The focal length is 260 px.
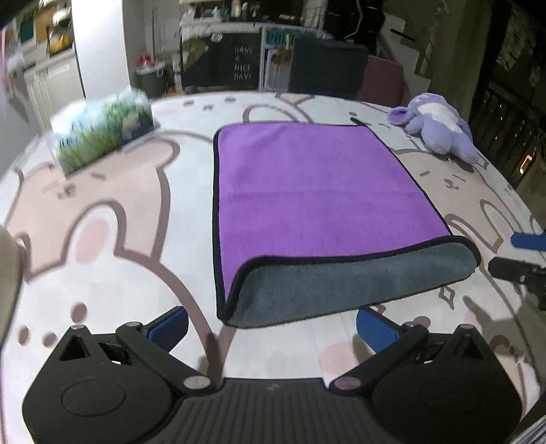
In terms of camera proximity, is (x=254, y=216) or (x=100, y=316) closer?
(x=100, y=316)

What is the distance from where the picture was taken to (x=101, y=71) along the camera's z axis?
1.265 meters

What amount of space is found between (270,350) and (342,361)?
0.058 metres

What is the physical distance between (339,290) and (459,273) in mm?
159

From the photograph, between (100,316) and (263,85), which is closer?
(100,316)

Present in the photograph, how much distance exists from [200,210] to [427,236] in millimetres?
269

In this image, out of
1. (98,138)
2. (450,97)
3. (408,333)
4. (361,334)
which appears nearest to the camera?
(408,333)

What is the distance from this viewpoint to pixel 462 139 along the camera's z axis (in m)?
0.376

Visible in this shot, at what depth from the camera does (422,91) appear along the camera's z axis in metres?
1.775

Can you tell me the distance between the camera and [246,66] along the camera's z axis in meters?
1.621

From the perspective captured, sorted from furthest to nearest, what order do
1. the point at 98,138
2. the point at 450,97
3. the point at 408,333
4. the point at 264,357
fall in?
the point at 450,97 → the point at 98,138 → the point at 264,357 → the point at 408,333

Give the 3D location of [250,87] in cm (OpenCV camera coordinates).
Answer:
(-17.7, -131.7, 177.0)

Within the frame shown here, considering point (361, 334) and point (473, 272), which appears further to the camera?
point (473, 272)

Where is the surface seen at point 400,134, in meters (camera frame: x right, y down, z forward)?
(0.271, -0.242, 0.450)

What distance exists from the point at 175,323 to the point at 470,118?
3.391 m

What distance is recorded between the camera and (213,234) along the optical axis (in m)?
0.243

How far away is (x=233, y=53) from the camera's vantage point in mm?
1515

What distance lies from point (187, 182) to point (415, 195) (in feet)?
1.021

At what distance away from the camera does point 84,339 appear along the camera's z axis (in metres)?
0.073

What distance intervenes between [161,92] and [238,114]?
6.019ft

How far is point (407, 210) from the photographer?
0.971 feet

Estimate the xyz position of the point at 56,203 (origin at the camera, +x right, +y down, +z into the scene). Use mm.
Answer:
(-306, -65, 260)

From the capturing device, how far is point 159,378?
2.30 inches
